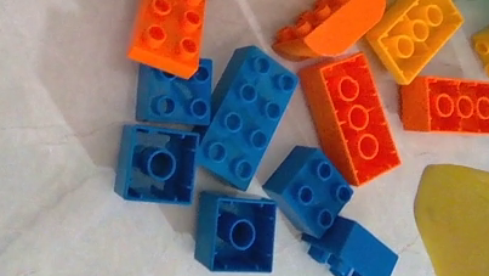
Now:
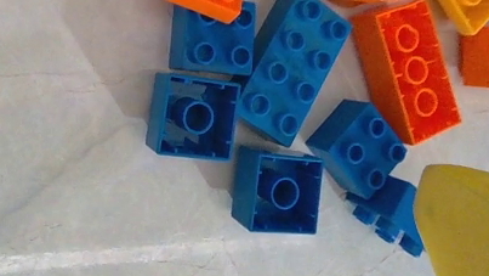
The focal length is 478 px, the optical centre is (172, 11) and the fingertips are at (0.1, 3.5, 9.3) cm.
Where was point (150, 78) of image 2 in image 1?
[118, 130]
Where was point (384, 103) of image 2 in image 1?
[330, 148]
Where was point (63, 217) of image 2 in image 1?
[37, 263]
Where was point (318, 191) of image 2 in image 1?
[273, 231]
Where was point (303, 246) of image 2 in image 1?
out of view
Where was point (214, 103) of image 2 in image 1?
[176, 152]
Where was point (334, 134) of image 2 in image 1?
[287, 178]
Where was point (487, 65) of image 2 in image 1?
[421, 111]
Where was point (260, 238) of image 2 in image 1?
out of view
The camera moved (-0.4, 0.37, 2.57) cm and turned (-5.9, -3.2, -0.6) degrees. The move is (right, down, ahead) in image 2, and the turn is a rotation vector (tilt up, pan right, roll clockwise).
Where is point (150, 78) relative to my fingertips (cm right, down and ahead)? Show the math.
Match in image 1: (118, 130)
Lens distortion: small
Without the rotation = (118, 130) rotated by (5.9, 3.2, 0.6) degrees = (145, 78)
Disparity in x = 145 - 150 = -5 px, too small to triangulate
Depth ≈ 20.9 cm
Right of the camera = (x - centre x) * depth / focal length = (150 - 172) * 20.9 / 478 = -1.0 cm
Down from the camera = (y - centre y) * depth / focal length = (78 - 11) * 20.9 / 478 = 2.9 cm
Offset = (right, down, depth) - fingertips = (-1.0, 2.9, 20.9) - (0.1, 3.5, 9.3) = (-1.1, -0.6, 11.6) cm
Would the fingertips close on that exact spot? no
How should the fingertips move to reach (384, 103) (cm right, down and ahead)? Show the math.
Match in image 1: (330, 148)
Lens distortion: small
Without the rotation = (330, 148) rotated by (5.9, 3.2, 0.6) degrees = (355, 100)
Disparity in x = 355 - 384 = -29 px
Pixels from centre = 355 - 172 = 183 px
Depth = (focal length * move right - pixels from centre * move ahead) / disparity = (478 * (-0.4) - 183 * 2.57) / (-29) = (-191.2 - 470.31) / (-29) = -661.51 / (-29) = 22.8 cm
Right of the camera = (x - centre x) * depth / focal length = (384 - 172) * 22.8 / 478 = 10.1 cm
Down from the camera = (y - centre y) * depth / focal length = (103 - 11) * 22.8 / 478 = 4.4 cm
Offset = (right, down, depth) - fingertips = (10.1, 4.4, 22.8) - (0.1, 3.5, 9.3) = (10.0, 0.9, 13.5) cm
Would the fingertips close on that exact spot? no
